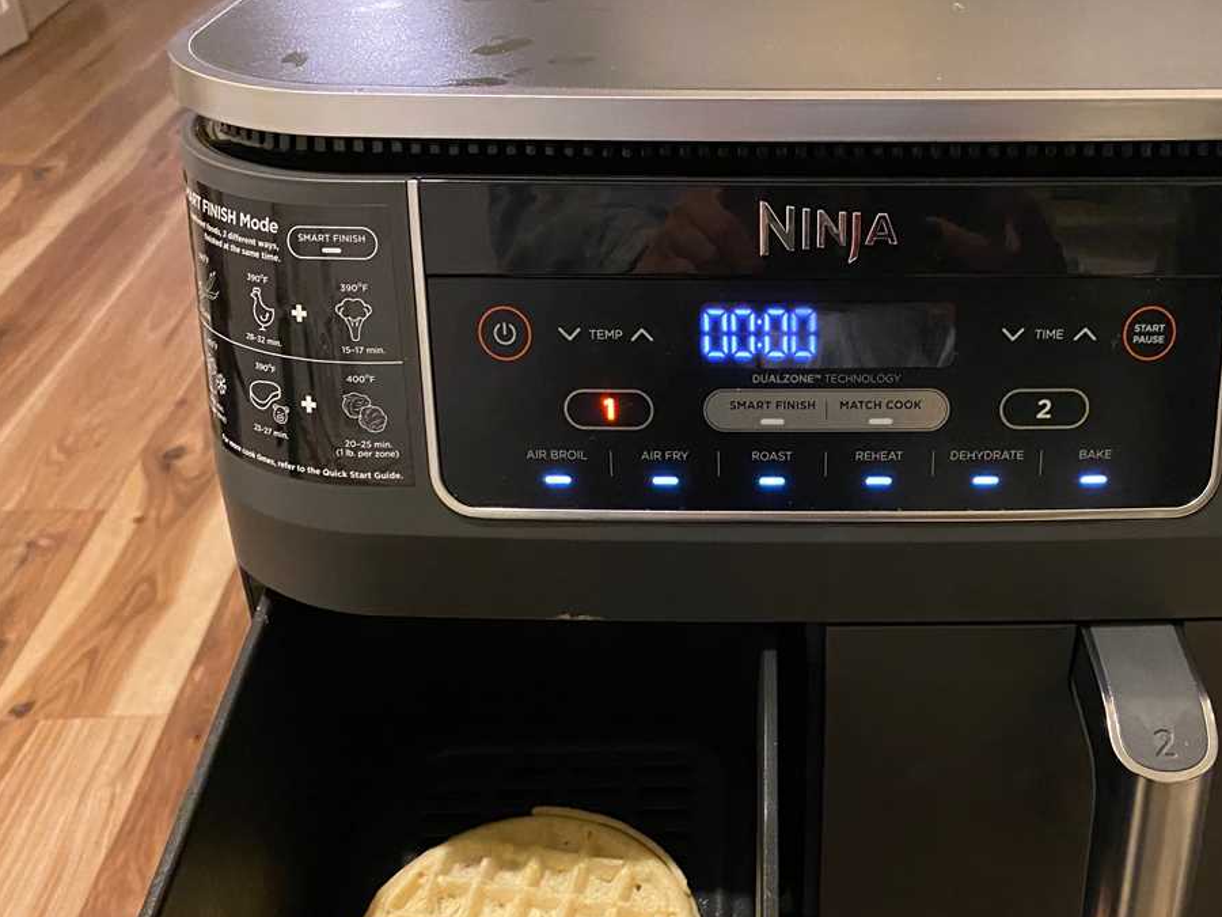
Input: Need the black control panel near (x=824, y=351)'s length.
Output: 20.4 centimeters
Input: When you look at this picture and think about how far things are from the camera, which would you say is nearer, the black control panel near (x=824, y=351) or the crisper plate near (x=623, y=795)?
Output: the black control panel
